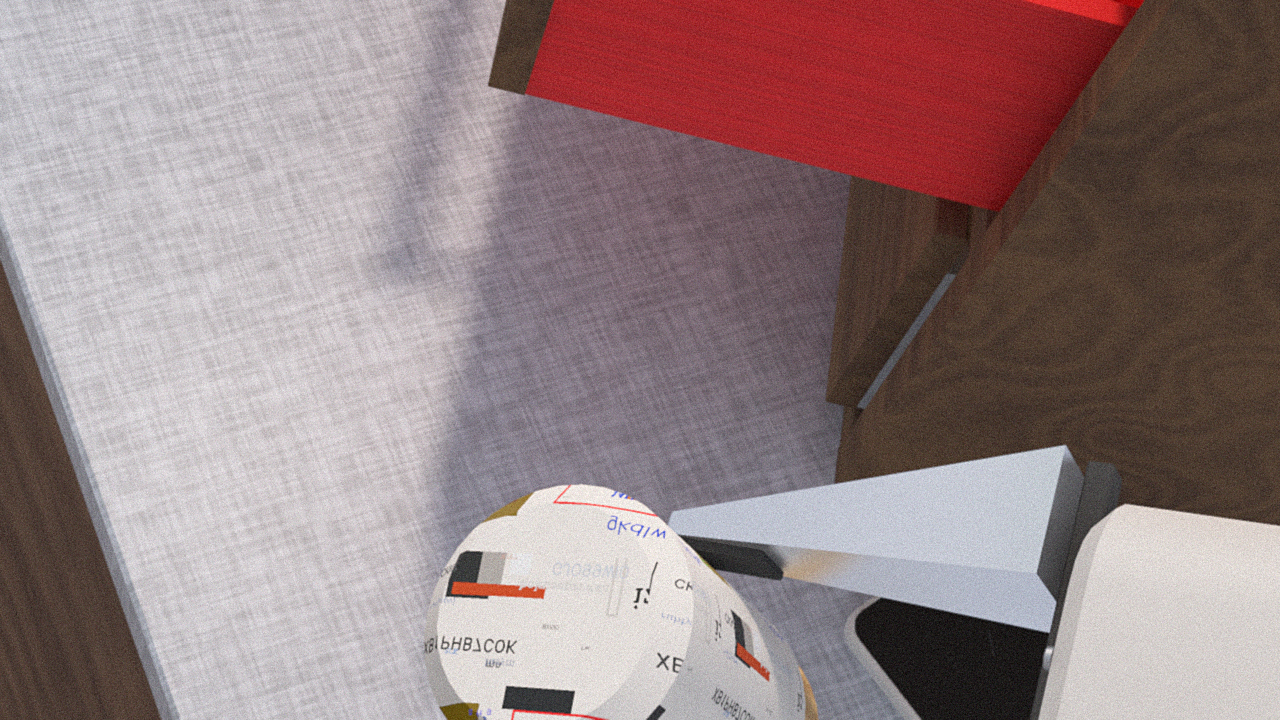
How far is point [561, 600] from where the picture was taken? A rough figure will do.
47 cm
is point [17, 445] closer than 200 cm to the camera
Yes
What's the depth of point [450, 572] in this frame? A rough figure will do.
49 cm
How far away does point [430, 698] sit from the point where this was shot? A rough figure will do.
80 cm
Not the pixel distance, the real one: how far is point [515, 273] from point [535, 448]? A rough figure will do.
7 cm
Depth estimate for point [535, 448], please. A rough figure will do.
86 cm
